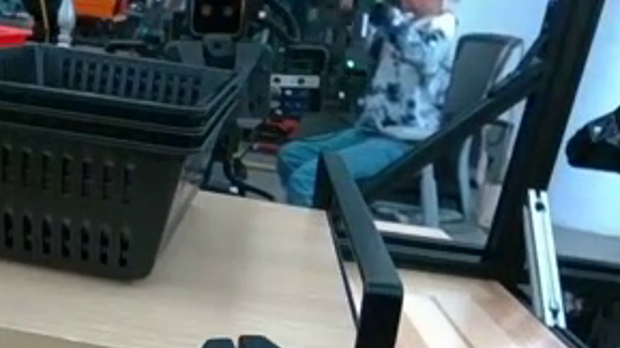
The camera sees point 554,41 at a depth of 805 millimetres.
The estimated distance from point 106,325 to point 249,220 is 152 millimetres.
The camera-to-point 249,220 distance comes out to 347 millimetres.
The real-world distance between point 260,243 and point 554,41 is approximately 586 millimetres.
